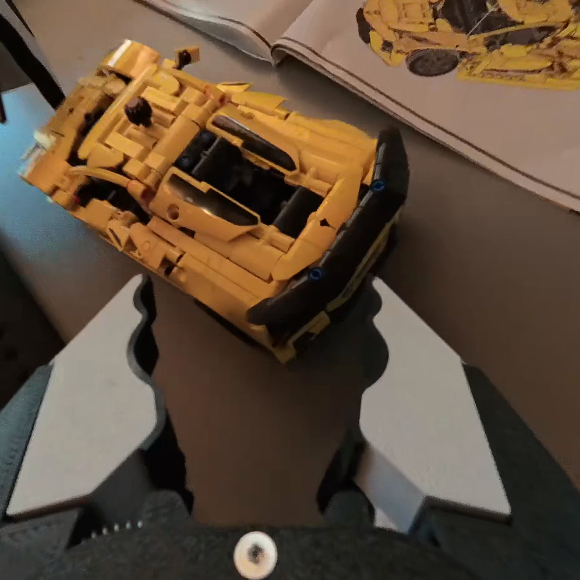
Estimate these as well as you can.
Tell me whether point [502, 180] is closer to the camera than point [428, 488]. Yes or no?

No

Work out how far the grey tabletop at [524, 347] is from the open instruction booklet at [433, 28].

21.4 centimeters

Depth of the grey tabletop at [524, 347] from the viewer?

18.1 centimeters

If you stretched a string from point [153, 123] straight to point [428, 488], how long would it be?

21.5 centimeters

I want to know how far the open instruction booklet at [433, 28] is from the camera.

25.5 centimeters

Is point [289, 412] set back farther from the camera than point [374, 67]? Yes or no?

No

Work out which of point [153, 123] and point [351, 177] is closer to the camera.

Point [351, 177]

